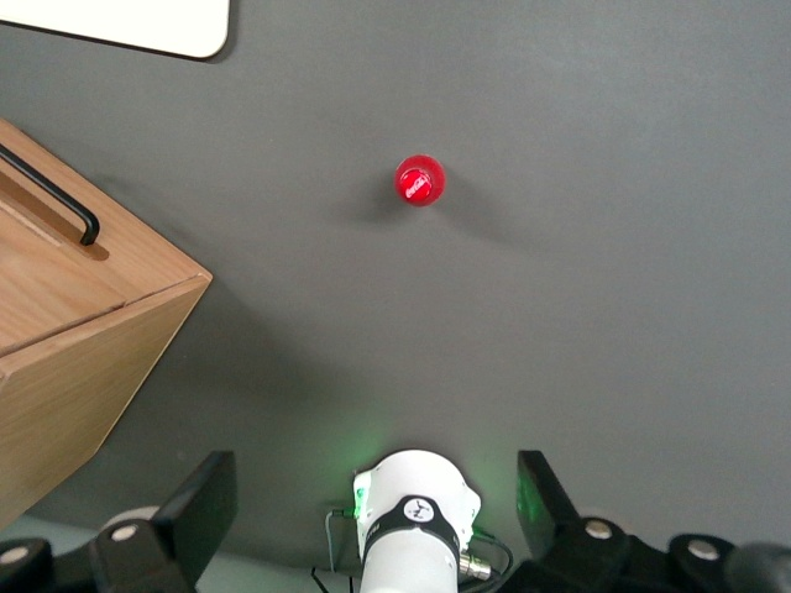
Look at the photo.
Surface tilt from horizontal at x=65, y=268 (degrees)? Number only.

89

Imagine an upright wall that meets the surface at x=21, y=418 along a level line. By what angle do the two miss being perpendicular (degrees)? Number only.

89

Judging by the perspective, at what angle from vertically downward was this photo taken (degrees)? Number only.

17

